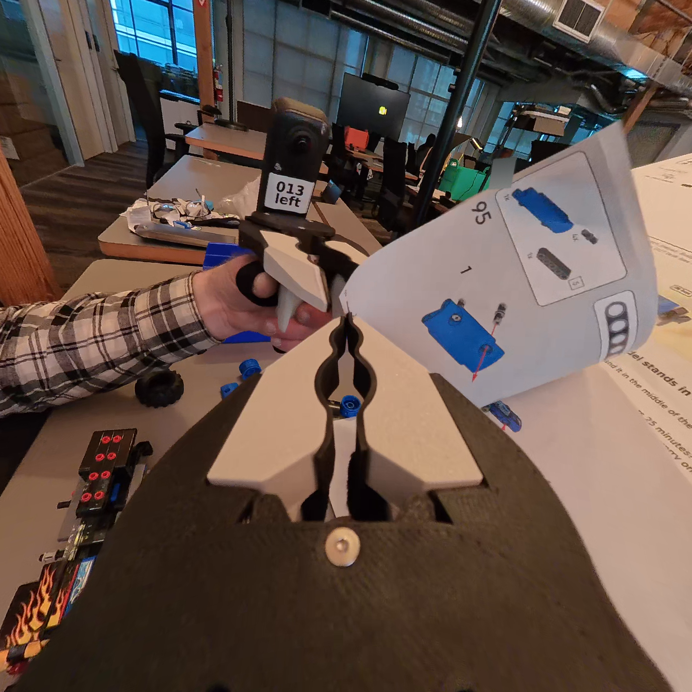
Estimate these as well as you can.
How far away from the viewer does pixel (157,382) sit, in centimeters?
I'd estimate 40.6 cm.
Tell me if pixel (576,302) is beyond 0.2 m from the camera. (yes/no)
no
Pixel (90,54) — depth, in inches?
137.1 in or so.
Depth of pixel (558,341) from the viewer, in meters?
About 0.129 m from the camera.
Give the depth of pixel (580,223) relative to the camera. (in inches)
4.7 in or so.
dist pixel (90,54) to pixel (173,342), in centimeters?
Roughly 552.8 cm in a straight line.
